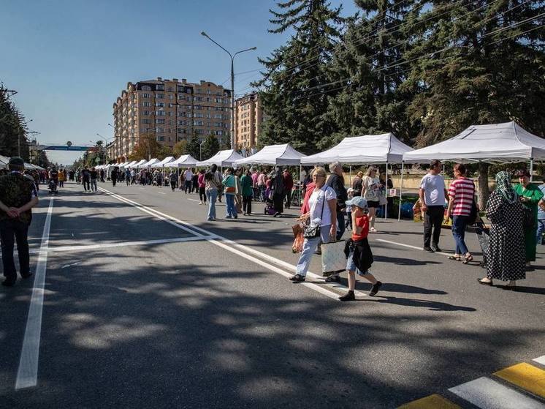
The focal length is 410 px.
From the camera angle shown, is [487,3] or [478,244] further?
[487,3]

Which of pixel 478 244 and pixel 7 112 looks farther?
pixel 7 112

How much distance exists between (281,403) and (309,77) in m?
38.4

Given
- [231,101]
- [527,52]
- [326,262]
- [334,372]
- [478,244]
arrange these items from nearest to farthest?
1. [334,372]
2. [326,262]
3. [478,244]
4. [527,52]
5. [231,101]

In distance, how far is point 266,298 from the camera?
16.7ft

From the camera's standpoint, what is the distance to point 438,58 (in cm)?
2133

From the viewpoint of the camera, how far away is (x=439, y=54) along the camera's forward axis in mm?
21688

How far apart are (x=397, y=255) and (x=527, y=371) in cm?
468

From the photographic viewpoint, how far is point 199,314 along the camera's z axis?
452cm

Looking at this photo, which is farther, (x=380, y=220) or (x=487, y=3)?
(x=487, y=3)

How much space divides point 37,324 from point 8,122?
43991 mm

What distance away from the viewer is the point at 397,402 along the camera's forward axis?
2.81m

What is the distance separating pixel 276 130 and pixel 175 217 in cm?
2686

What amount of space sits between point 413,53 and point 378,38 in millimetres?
10605

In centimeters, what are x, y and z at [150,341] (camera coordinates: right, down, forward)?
(-115, 129, 383)

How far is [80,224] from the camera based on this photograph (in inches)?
476

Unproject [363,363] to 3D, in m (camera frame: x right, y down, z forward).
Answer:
(0.75, 1.31, 3.38)

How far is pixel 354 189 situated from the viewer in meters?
11.3

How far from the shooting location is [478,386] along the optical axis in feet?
9.89

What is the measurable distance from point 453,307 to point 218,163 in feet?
80.0

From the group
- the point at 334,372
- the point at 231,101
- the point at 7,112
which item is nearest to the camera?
the point at 334,372

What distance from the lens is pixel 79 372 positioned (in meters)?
3.23

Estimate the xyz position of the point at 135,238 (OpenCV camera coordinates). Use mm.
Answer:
(-3225, 808, 9578)
